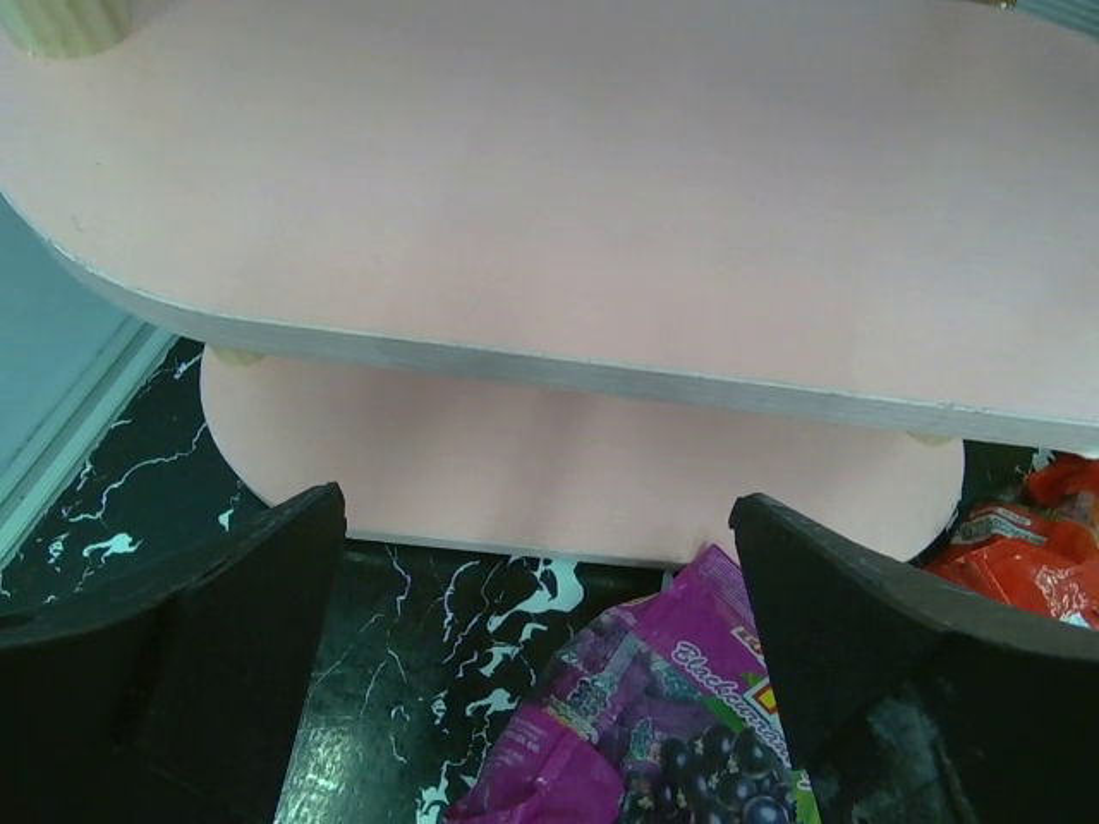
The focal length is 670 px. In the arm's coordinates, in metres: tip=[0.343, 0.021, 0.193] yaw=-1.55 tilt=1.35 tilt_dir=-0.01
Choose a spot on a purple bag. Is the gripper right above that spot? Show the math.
Purple bag: pixel (646, 725)
Spot straight below the gripper: (497, 642)
Gap right in the image ≈ 0.057 m
Gap up in the image ≈ -0.037 m
Image right, in the arm's axes = (cos(yaw), sin(yaw)) = (cos(-1.55), sin(-1.55)) = (0.021, -1.000)
Image up, in the arm's axes = (-sin(yaw), cos(yaw)) = (1.000, 0.021)
Move = gap right × image right + gap up × image up = 0.057 × (0.021, -1.000) + (-0.037) × (1.000, 0.021) = (-0.036, -0.058) m
New position = tip + move = (0.343, 0.021) + (-0.036, -0.058) = (0.307, -0.037) m
Length of the move = √((-0.036)² + (-0.058)²) = 0.068 m
Lined up (within 0.02 m)? 0.068 ≥ 0.02, so no
